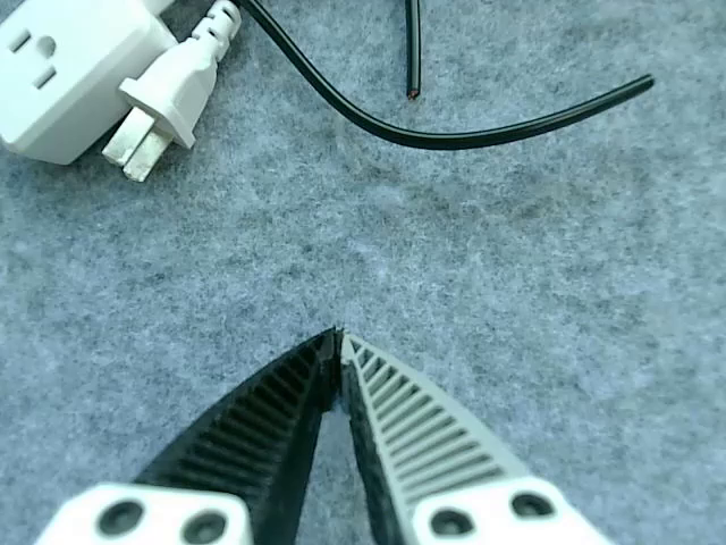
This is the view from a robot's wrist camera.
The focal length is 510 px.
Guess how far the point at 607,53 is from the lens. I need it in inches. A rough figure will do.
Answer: 5 in
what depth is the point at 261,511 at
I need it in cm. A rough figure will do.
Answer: 8 cm
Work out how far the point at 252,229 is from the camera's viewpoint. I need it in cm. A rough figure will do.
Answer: 14 cm
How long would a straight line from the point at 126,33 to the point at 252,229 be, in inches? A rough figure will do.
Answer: 2 in
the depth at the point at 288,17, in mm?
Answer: 142 mm
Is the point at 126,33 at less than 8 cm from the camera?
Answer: No
